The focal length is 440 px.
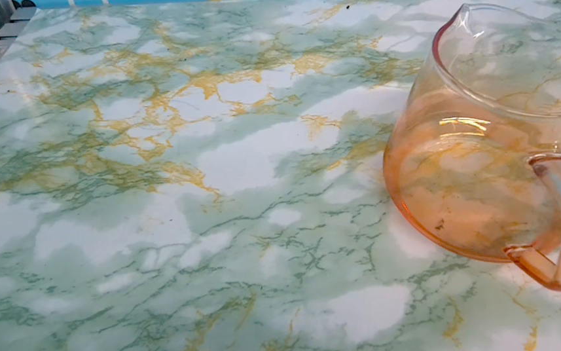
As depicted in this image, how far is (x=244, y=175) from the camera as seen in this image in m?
0.270

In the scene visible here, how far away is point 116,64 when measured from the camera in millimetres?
354

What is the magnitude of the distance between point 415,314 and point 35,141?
10.25 inches

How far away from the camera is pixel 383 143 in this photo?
28.0 cm

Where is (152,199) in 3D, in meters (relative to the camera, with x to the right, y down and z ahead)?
(-0.074, 0.012, 0.264)

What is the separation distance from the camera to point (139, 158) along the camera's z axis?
28.6 cm

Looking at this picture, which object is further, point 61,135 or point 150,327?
point 61,135

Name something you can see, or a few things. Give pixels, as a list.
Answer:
- amber glass carafe (495, 155)

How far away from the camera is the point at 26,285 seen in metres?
0.234

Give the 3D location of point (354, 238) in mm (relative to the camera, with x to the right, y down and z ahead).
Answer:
(41, 30, 237)

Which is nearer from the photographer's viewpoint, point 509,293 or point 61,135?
point 509,293

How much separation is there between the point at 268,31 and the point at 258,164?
146 millimetres

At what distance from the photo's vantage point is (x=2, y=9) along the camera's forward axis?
0.445 metres

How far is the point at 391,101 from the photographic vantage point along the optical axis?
304 millimetres

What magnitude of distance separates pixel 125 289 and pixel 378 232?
13.3cm

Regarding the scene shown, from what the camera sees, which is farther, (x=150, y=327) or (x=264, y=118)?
(x=264, y=118)

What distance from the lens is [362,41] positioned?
354mm

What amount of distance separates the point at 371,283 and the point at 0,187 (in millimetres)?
227
